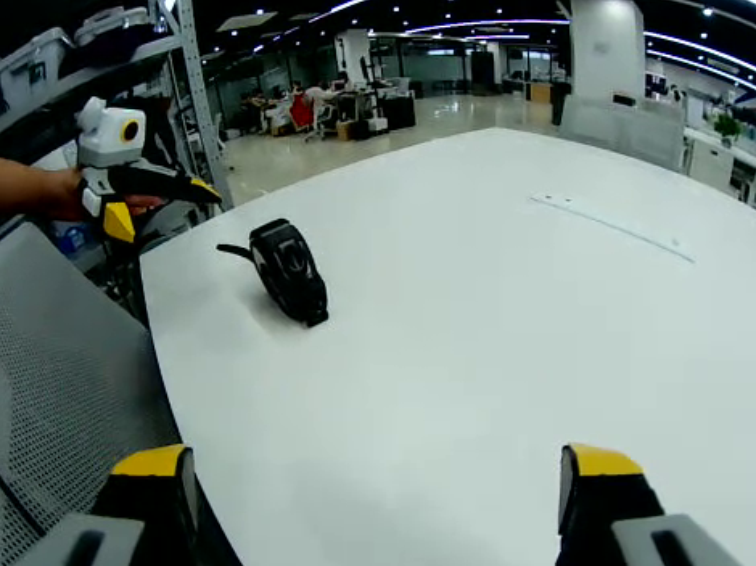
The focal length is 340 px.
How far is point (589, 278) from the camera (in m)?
0.331
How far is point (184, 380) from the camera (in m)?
0.276
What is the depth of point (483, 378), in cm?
24.9
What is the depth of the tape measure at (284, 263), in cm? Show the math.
True span ~ 10.5 cm
Edges: (251, 231), (327, 306)
Span in pixels = sqrt((327 - 251)**2 + (306 - 231)**2) = 107 px
Distance = focal length * true span / span in pixels = 340 * 10.5 / 107 = 33.4 cm
